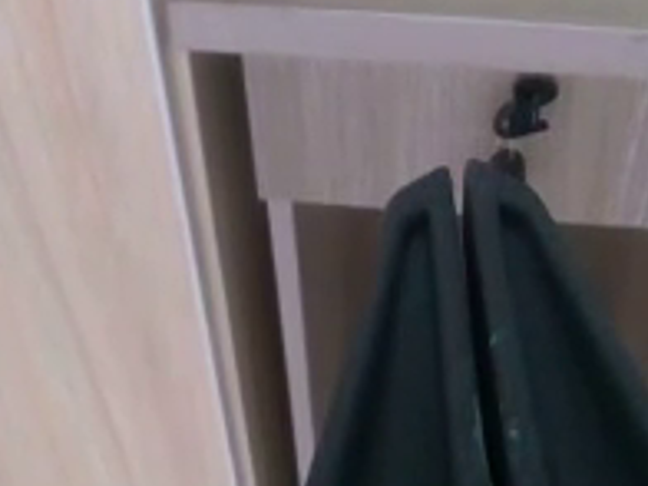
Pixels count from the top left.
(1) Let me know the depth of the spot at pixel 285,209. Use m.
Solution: Somewhere near 0.631 metres.
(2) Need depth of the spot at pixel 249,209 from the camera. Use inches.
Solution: 26.9 inches, roughly.
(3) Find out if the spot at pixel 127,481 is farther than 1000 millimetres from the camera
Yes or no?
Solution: No.
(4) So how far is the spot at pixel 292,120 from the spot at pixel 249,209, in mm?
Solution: Roughly 128 millimetres.
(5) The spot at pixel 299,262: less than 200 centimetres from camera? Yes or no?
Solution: Yes.
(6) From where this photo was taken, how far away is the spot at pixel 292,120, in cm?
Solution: About 56.6 centimetres from the camera.
